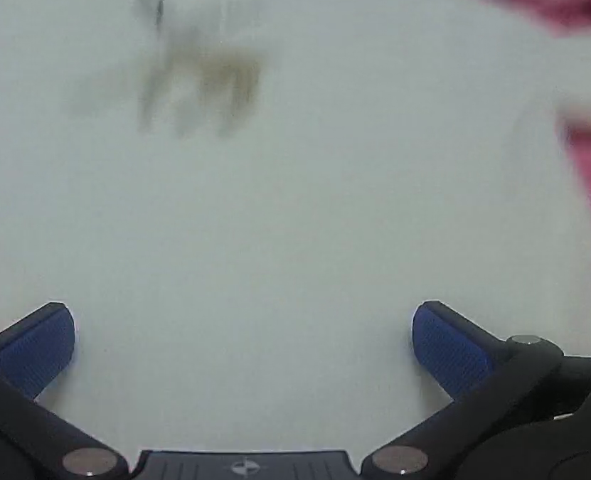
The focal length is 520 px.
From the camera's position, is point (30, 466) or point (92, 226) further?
point (92, 226)

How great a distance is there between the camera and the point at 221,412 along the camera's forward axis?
14.2 cm

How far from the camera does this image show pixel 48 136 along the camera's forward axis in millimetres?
227

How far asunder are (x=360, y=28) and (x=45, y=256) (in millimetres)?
245

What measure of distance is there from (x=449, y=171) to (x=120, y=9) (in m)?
0.26

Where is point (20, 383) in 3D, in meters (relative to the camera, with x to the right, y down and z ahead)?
(-0.056, 0.032, 0.098)

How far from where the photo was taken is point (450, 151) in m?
0.23

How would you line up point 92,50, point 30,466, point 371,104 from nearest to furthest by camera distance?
point 30,466 < point 371,104 < point 92,50

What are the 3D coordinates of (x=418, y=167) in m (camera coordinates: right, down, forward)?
(0.053, -0.030, 0.222)

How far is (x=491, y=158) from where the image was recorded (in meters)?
0.23

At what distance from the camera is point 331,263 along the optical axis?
183mm

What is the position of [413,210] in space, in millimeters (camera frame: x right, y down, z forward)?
(46, -11, 203)

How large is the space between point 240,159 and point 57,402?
0.414 ft

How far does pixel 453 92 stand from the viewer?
269mm

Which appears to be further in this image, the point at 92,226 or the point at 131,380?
the point at 92,226

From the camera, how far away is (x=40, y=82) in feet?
0.86

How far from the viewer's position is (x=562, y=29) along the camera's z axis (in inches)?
15.79

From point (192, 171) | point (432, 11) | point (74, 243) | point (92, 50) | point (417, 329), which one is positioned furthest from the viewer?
point (432, 11)

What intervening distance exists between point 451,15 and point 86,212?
0.29 m

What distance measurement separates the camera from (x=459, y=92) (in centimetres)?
27.0

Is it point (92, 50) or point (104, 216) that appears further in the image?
point (92, 50)

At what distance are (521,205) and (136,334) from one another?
15.2 centimetres

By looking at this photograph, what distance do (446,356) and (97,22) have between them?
31.6cm
